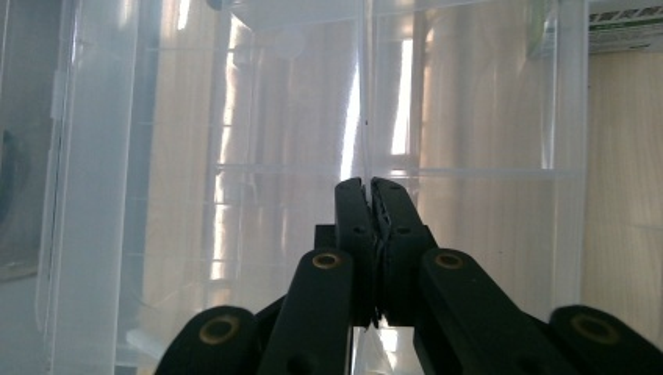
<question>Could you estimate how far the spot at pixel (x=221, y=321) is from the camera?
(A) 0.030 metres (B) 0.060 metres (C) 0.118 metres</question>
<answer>B</answer>
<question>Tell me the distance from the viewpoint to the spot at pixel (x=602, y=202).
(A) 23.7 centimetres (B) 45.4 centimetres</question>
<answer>A</answer>
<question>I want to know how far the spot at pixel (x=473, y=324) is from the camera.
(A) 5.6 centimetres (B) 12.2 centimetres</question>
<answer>A</answer>
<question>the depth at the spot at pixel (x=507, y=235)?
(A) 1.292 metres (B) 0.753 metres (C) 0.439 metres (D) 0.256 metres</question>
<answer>D</answer>
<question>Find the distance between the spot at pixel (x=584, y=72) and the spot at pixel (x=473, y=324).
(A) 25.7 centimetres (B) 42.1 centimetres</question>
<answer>A</answer>
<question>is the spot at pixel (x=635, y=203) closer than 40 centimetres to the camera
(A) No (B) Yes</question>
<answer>B</answer>
